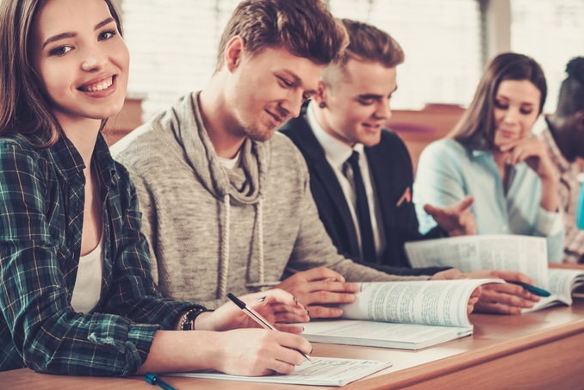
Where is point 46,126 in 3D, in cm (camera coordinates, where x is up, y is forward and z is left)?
(10, 113, 37)

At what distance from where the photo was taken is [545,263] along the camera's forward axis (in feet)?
5.20

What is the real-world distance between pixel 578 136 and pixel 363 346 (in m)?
1.82

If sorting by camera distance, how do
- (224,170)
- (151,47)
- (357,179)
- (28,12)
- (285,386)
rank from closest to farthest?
(285,386)
(28,12)
(224,170)
(357,179)
(151,47)

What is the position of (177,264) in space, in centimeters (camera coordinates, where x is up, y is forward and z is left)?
(-14, 149, 23)

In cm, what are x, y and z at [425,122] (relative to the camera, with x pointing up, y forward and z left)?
(51, 520, -94)

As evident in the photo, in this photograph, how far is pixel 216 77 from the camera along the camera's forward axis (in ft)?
5.45

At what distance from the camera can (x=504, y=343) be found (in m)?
1.12

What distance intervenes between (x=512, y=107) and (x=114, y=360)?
1678 millimetres

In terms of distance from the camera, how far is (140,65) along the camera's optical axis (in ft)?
19.6

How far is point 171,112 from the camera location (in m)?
1.61

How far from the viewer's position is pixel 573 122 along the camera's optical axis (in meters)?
2.63

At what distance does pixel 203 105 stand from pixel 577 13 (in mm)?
6753

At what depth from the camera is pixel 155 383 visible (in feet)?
2.89

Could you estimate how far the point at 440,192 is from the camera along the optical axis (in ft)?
7.20

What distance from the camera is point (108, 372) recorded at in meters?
0.92

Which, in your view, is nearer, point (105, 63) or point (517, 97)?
point (105, 63)

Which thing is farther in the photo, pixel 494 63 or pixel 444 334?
pixel 494 63

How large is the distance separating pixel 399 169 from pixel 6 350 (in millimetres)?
1369

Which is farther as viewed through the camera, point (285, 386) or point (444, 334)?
point (444, 334)

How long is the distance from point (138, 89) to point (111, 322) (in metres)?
5.18

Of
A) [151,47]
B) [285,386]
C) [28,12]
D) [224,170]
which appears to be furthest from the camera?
[151,47]

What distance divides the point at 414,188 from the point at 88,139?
4.40 ft
